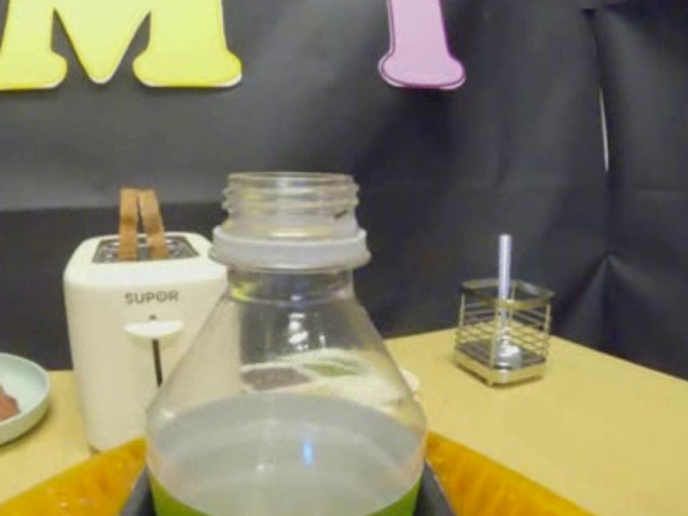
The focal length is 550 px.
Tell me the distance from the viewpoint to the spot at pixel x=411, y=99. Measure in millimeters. Depth: 779 mm.
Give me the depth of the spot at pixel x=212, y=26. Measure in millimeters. 642 mm or so.
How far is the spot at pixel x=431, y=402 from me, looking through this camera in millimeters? 507 mm, roughly.
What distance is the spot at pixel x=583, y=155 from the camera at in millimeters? Somewhere near 940 mm.
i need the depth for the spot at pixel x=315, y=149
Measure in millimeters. Close to 718 mm.
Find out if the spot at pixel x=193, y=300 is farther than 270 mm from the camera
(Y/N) Y.
